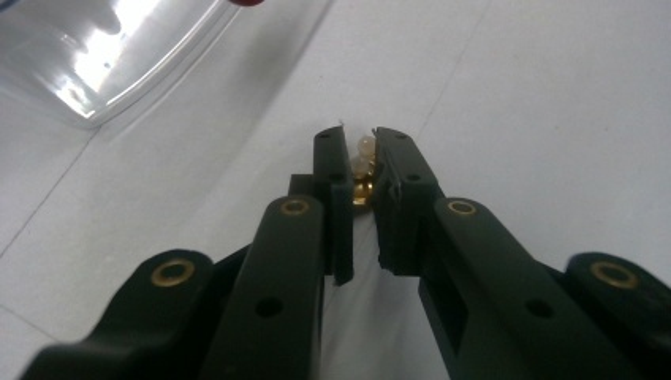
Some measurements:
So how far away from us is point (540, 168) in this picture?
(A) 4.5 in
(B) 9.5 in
(A) 4.5 in
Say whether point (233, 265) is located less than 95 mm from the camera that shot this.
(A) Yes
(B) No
(A) Yes
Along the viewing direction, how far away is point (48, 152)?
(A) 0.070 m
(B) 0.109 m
(B) 0.109 m
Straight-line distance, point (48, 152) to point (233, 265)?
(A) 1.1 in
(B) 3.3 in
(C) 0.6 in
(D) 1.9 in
(B) 3.3 in
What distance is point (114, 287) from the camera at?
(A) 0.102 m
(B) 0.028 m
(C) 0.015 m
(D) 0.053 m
(A) 0.102 m
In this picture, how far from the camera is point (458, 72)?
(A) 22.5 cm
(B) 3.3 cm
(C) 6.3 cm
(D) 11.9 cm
(D) 11.9 cm
